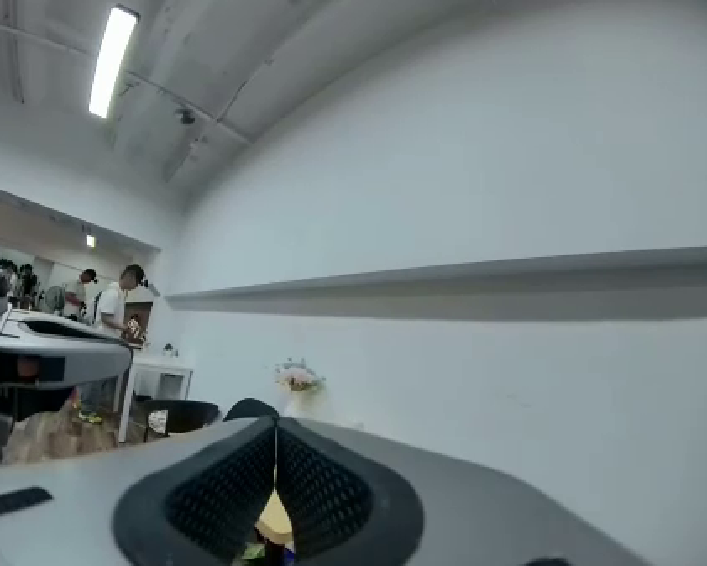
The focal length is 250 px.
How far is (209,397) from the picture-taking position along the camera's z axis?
1.659 metres

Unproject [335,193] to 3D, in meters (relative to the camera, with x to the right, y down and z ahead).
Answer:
(-0.083, -0.465, 1.303)

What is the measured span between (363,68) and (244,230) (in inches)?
58.98

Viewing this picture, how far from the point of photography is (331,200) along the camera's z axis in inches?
51.36

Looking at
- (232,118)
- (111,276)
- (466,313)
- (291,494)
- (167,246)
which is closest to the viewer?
(291,494)

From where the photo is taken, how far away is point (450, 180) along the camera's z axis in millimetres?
952

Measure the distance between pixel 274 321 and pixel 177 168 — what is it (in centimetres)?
278.8

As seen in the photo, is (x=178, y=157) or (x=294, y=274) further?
(x=178, y=157)

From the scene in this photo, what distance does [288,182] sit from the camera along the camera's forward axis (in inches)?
64.07

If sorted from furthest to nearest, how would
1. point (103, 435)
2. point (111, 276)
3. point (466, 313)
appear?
point (111, 276)
point (103, 435)
point (466, 313)

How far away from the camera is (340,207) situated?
49.35 inches

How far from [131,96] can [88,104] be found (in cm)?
102.9

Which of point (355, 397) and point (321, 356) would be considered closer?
point (355, 397)

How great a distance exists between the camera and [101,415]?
147.2 cm

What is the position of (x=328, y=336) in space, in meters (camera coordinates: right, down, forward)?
(-0.121, 0.271, 1.263)

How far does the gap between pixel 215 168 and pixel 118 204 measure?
4.674 feet

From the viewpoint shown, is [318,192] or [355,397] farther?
[318,192]

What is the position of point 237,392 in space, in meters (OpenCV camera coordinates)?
(-0.752, 0.746, 1.488)

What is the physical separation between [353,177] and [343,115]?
59.7cm

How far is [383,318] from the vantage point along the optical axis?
3.734 feet

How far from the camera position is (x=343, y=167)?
52.51 inches

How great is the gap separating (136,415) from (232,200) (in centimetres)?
248.3

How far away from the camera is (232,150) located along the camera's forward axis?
2.516 meters
